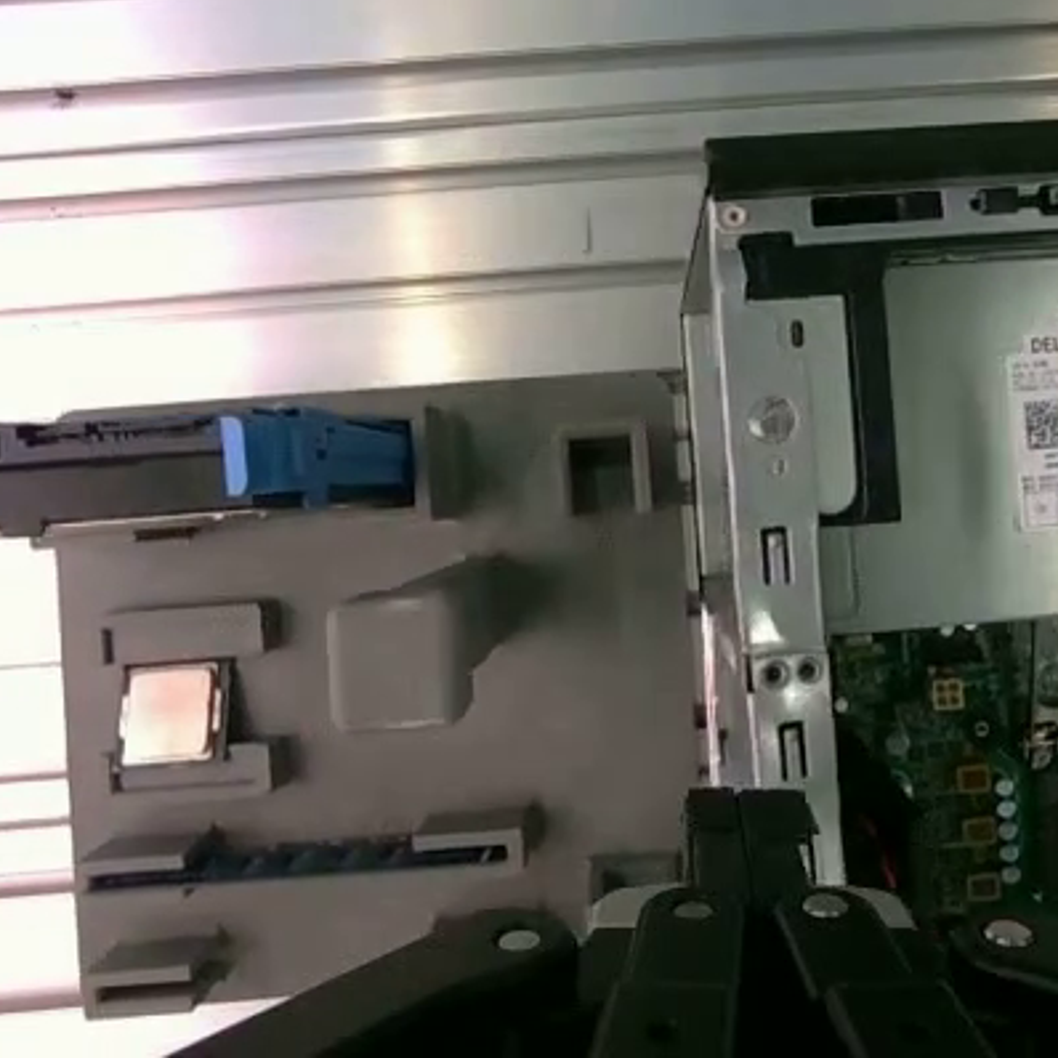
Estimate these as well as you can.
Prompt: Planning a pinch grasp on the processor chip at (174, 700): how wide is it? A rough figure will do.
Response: Roughly 3 cm.

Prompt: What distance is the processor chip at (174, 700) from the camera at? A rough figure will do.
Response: Roughly 35 cm.

